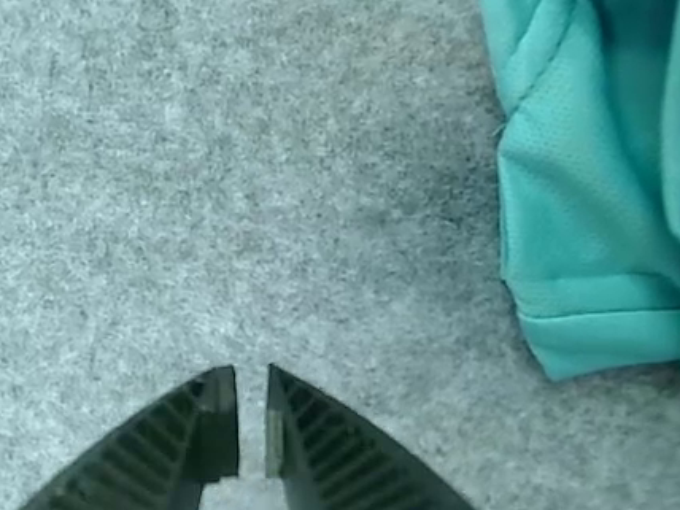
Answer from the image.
Is point x=590, y=15 nearer to the camera than point x=253, y=92, or the other way round?
Point x=590, y=15

Is point x=402, y=73 out past 30 centimeters from the camera?
Nope

Straight-line distance, point x=253, y=92 to point x=590, y=15? (Unit: cm) A rough figure will do.
Approximately 8 centimeters

how far away is point x=486, y=224 from the camera in this shot
(Unit: cm) A rough figure will do.
Approximately 18 centimeters

